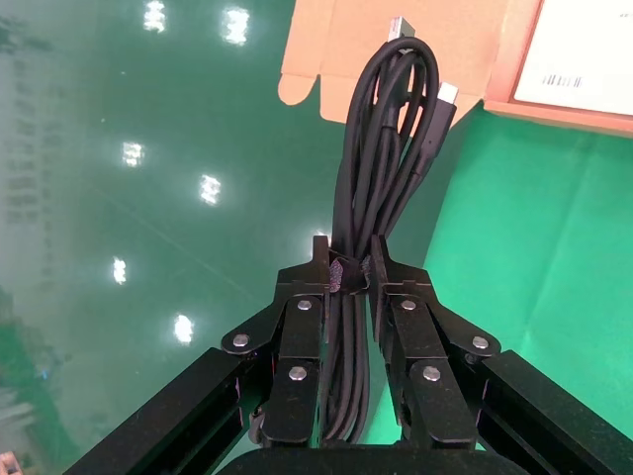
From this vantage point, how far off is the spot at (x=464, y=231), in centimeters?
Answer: 41.2 centimeters.
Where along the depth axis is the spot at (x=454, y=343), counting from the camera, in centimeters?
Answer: 10.7 centimeters.
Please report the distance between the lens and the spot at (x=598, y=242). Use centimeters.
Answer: 34.5 centimeters.
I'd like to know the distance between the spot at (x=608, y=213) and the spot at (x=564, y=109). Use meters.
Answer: 0.093 meters.
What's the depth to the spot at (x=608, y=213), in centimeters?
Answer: 33.9 centimeters.
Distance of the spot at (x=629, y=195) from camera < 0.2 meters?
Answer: No.
